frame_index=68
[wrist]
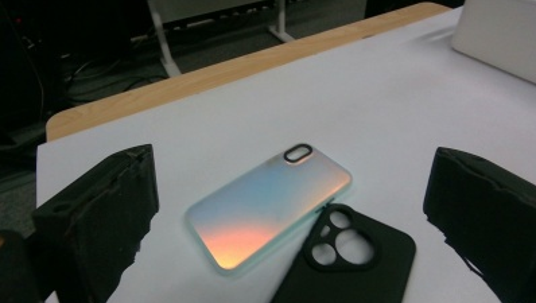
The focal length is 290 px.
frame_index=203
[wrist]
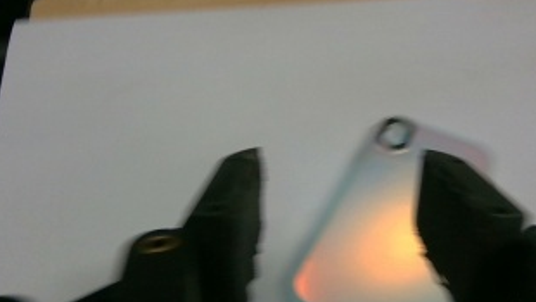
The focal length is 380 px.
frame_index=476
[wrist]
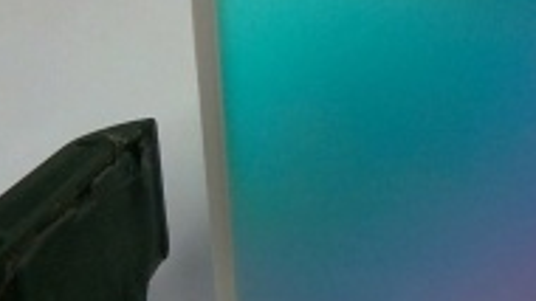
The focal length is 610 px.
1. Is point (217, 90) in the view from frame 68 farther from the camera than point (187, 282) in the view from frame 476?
Yes
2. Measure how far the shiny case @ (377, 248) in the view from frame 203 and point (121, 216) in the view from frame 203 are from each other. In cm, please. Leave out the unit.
12.8
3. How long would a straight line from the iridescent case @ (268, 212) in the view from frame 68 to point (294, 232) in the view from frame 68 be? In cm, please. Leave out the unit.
2.9
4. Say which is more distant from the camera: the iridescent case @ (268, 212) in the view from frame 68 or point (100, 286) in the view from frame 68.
iridescent case @ (268, 212) in the view from frame 68
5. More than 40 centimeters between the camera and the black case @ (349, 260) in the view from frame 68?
No
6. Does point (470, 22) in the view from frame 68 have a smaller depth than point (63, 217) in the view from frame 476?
No
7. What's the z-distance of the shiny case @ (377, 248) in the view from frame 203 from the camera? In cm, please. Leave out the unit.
18.2
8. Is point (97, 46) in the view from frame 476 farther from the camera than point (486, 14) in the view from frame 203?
No
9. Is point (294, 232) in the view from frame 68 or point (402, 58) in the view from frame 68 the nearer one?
point (294, 232) in the view from frame 68
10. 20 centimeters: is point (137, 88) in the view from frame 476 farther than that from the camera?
Yes
